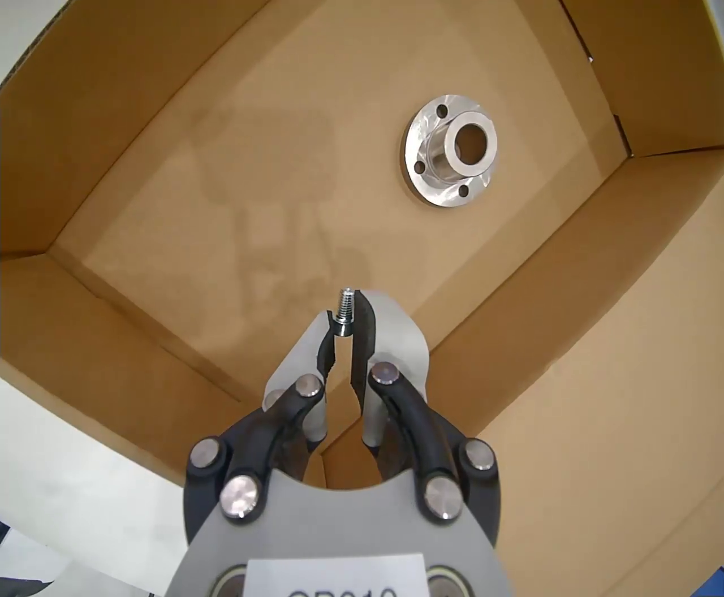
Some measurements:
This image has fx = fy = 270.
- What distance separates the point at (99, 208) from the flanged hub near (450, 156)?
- about 175 millimeters
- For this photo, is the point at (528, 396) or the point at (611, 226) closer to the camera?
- the point at (528, 396)
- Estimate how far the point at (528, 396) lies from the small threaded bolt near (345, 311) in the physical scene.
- about 89 millimeters
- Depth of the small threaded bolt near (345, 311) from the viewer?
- about 115 millimeters
